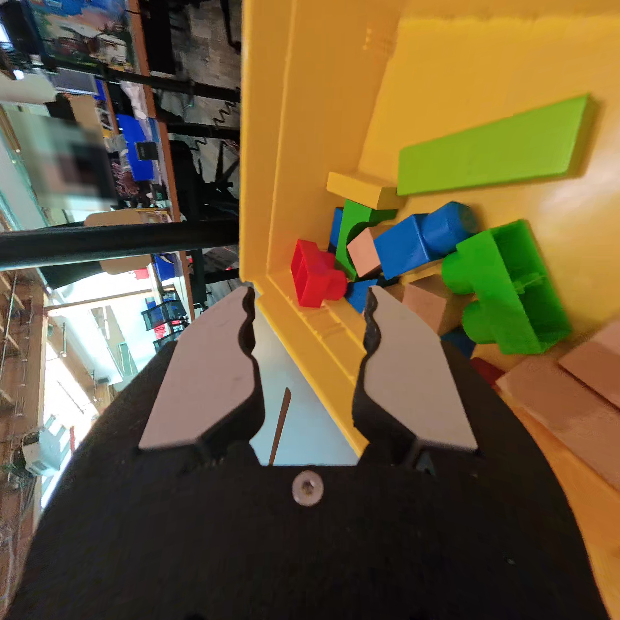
Give an estimate of the distance between the point at (416, 84) and the yellow box at (302, 134).
Answer:
About 81 mm, straight-line.
Give an estimate of the distance between the point at (349, 196) and the point at (211, 368).
Answer:
About 173 mm, straight-line.
Give an estimate of the distance between the point at (486, 83) and the point at (75, 55).
Answer:
About 1440 mm, straight-line.
Give an estimate of the distance between the point at (24, 93) and the point at (229, 181).
Answer:
About 3376 mm, straight-line.
which of the point at (229, 181) and the yellow box at (302, 134) does the camera see from farther away
Answer:
The point at (229, 181) is the more distant one.
More than 290 mm between the camera and the point at (416, 84)? Yes or no?
Answer:
No.
Need the closer of the point at (75, 55) and the point at (349, 196) to the camera.
Answer:
The point at (349, 196) is nearer.
